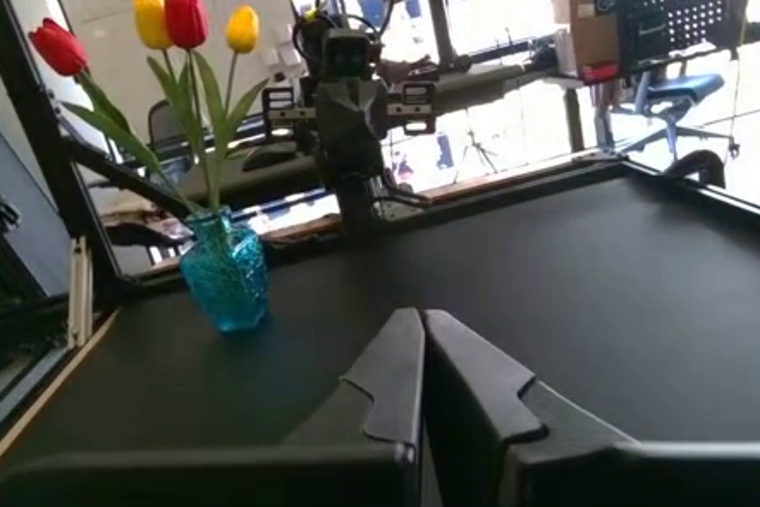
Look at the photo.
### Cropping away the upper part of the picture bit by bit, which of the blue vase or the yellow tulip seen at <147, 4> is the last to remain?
the blue vase

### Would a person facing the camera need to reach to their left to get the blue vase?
no

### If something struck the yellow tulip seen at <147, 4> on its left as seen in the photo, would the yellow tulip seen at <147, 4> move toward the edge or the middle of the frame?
the middle

